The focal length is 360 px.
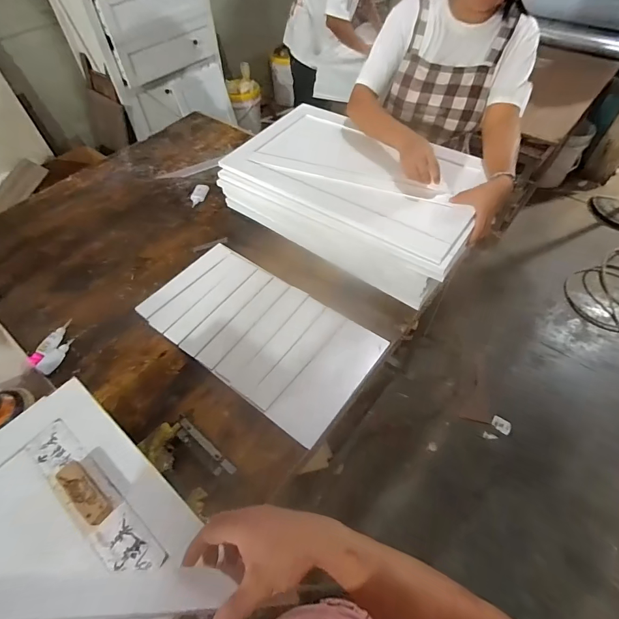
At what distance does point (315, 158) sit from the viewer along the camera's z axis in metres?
0.984

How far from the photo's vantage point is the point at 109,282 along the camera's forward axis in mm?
954

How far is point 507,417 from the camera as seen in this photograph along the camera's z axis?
171.0 cm

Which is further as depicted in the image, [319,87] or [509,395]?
[319,87]

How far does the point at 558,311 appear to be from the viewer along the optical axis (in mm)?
2088

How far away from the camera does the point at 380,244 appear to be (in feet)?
2.908

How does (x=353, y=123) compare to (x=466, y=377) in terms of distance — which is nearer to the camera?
(x=353, y=123)

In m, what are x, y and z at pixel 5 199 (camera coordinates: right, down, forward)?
(-1.716, -0.622, 2.006)

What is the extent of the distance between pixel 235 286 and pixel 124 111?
2.074m

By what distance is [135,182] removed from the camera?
1.235 m

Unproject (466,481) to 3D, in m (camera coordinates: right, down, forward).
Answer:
(0.552, 0.606, 1.288)

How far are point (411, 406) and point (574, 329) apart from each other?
1.061 meters

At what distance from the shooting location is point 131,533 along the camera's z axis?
1.546ft

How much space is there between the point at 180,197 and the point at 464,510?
141.9 cm

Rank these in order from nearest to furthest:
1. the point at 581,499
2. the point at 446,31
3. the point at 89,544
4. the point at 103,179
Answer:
the point at 89,544
the point at 446,31
the point at 103,179
the point at 581,499

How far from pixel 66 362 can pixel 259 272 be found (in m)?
0.498

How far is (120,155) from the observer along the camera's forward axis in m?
1.321

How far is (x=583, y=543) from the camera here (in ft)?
4.308

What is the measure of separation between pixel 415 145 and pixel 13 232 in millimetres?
1134

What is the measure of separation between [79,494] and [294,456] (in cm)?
34.8

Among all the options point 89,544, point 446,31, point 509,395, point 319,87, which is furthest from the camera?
point 319,87

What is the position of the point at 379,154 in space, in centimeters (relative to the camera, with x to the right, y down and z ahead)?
(17.8, -39.5, 92.2)

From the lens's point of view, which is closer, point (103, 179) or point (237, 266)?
point (237, 266)
